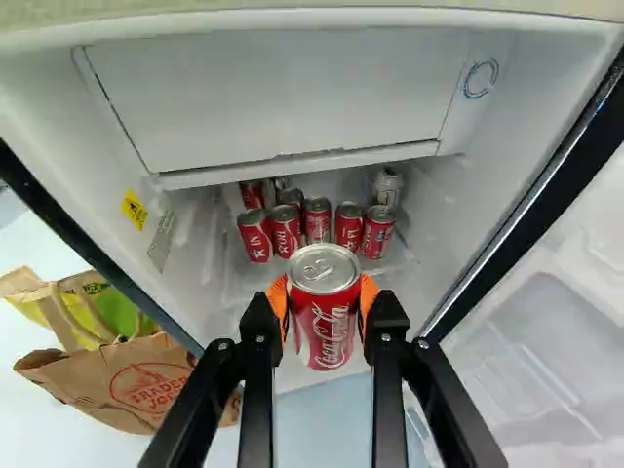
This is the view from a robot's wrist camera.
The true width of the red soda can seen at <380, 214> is 5.0 cm.
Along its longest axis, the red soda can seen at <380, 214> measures 10.5 cm.
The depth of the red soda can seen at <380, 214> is 42.8 cm.
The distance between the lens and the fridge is 18.3 cm.
